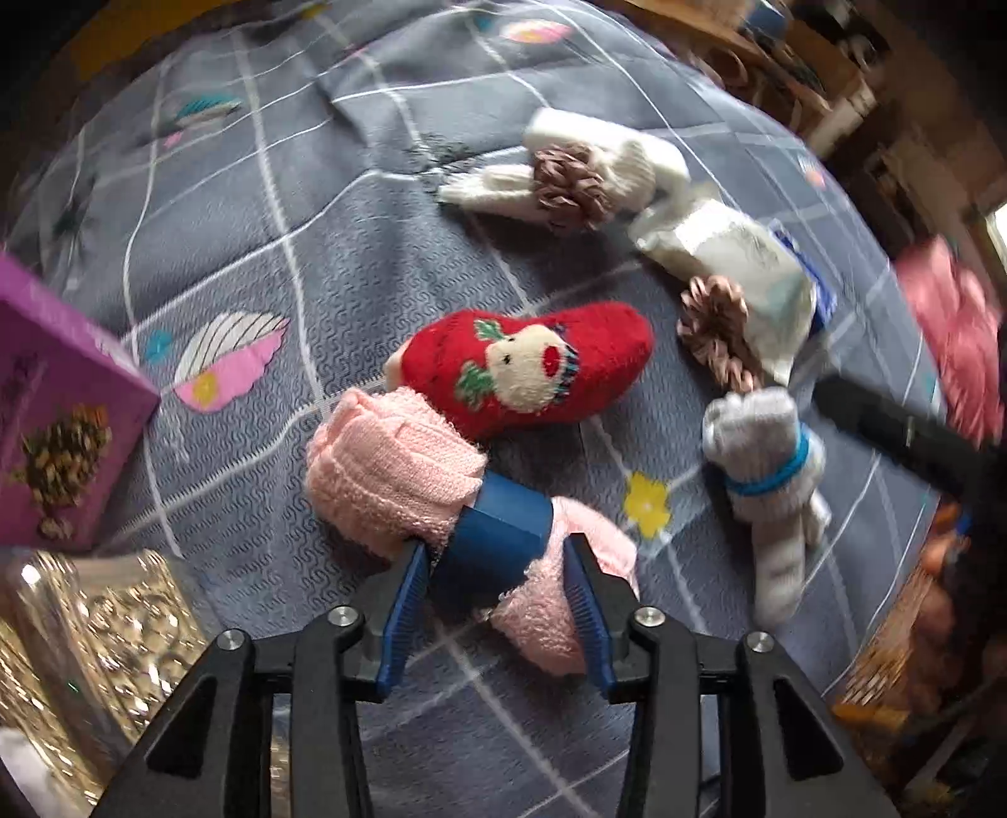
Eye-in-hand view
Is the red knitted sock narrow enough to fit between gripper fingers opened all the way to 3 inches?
yes
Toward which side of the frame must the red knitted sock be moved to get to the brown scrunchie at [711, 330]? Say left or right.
right
